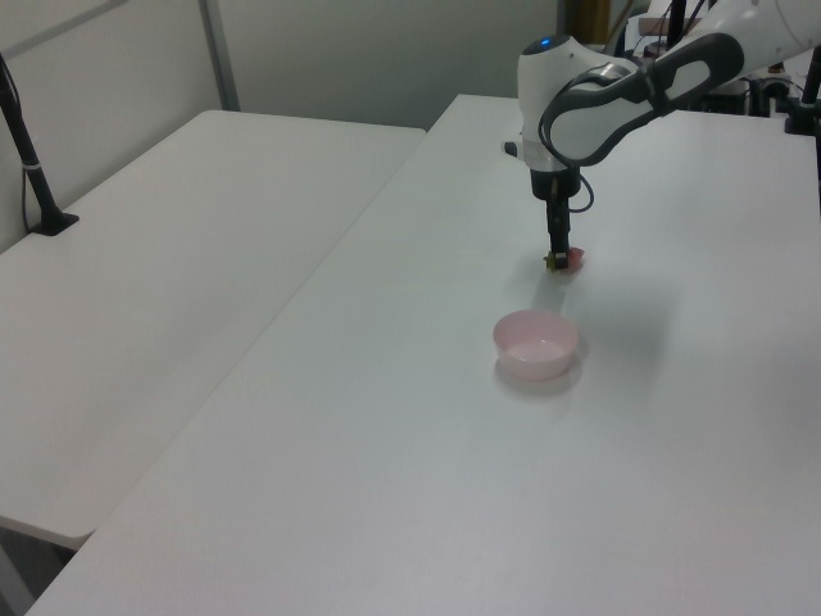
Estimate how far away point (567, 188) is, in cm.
117.5
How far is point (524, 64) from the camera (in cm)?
108.0
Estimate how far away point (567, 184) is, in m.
1.171
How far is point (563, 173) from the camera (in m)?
1.162
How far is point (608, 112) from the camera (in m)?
0.966
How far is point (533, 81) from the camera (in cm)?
108.0
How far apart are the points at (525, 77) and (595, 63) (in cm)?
9.7
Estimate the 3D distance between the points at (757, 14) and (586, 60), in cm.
23.8
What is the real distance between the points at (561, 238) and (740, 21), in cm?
40.4
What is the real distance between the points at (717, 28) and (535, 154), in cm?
32.3
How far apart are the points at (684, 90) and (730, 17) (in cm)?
9.0
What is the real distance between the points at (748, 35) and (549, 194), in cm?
37.4
